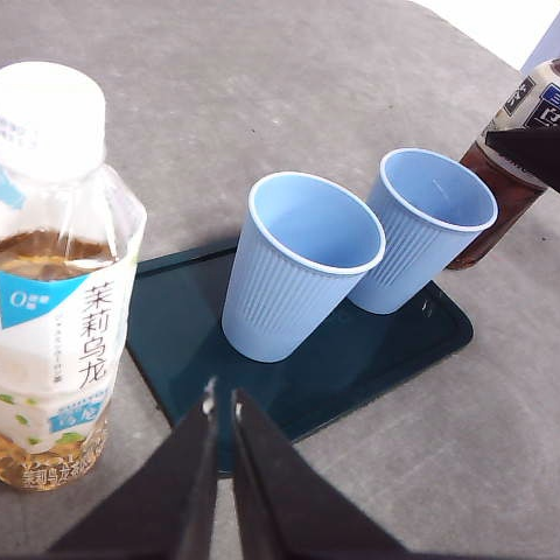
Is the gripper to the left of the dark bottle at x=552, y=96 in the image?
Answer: yes
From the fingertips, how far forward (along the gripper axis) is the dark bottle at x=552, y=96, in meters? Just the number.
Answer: 0.273
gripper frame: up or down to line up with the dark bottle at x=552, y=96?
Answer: up
